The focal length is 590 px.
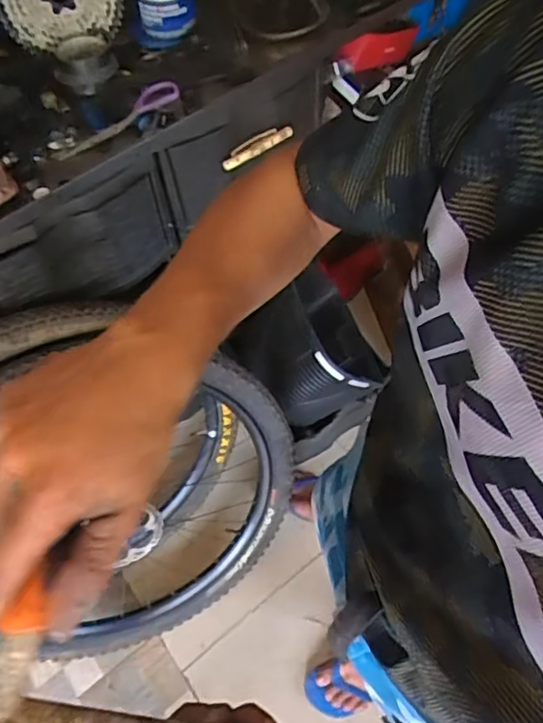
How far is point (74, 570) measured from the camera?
0.949 feet

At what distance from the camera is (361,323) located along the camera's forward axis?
164.0 cm

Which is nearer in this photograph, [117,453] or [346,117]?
[117,453]

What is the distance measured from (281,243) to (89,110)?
25.33 inches

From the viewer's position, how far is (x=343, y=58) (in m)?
1.144

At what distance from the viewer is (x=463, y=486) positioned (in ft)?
1.032

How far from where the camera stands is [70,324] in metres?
0.933

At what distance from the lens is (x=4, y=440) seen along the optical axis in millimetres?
291

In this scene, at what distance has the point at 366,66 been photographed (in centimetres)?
121.0

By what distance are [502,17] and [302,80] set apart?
796 mm

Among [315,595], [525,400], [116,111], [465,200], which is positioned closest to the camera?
[525,400]

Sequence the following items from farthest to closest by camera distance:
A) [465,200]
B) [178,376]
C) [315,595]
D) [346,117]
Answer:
1. [315,595]
2. [346,117]
3. [178,376]
4. [465,200]

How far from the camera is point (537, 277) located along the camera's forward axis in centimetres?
22.7

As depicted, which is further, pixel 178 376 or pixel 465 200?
pixel 178 376

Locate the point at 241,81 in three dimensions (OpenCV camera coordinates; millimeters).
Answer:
(-49, -456, 937)

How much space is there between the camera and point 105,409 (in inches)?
11.72

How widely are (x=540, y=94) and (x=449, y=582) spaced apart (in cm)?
25.4

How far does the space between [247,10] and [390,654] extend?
1079 mm

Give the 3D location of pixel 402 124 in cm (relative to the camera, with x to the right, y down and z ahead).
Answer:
(7.1, -12.8, 31.5)

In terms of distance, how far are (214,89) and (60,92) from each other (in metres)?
0.244

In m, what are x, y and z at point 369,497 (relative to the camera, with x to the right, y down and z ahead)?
(0.076, 0.106, 0.471)

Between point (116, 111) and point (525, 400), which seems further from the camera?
point (116, 111)

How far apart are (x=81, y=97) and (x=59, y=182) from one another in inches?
7.32
